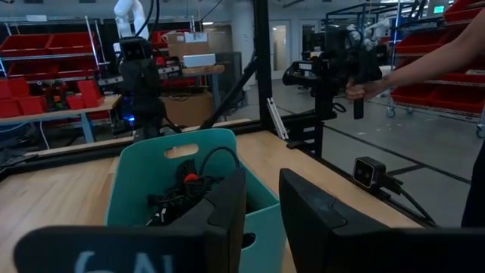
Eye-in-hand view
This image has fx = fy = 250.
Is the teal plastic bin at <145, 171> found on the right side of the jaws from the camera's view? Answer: nope
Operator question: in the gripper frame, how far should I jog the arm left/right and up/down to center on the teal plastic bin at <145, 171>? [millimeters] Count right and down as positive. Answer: [-182, 143]
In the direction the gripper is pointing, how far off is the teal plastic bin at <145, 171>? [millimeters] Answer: 282
